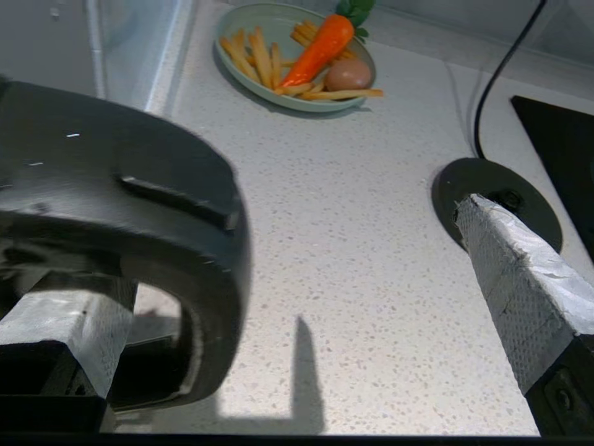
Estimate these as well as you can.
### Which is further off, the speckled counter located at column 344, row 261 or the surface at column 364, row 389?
speckled counter located at column 344, row 261

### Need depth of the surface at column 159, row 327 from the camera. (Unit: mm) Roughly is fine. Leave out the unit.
275

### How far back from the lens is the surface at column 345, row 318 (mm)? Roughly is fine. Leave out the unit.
327

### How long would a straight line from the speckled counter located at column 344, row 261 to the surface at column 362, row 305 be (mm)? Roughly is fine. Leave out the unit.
43

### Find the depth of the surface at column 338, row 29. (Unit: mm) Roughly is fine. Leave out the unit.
510

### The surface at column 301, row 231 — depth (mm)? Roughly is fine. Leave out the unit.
365

